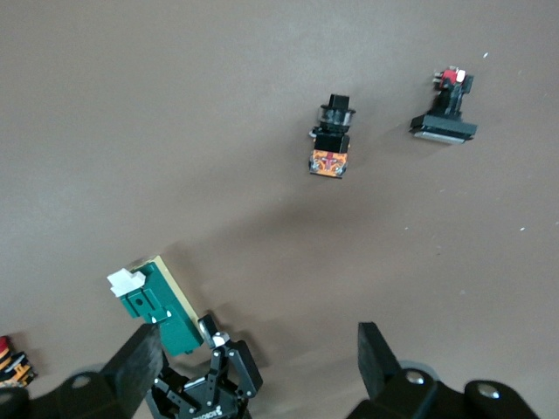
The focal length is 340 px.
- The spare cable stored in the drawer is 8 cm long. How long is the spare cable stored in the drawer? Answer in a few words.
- 8 cm
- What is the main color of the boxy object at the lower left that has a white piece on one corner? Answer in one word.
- Green
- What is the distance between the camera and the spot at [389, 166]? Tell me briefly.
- 13.9 in or so.
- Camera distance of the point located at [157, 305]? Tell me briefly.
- Maybe 14.8 in.
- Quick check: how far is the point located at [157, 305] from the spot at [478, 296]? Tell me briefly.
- Just about 14.4 in.
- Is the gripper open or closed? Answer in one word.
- Open
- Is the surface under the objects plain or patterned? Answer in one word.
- Plain
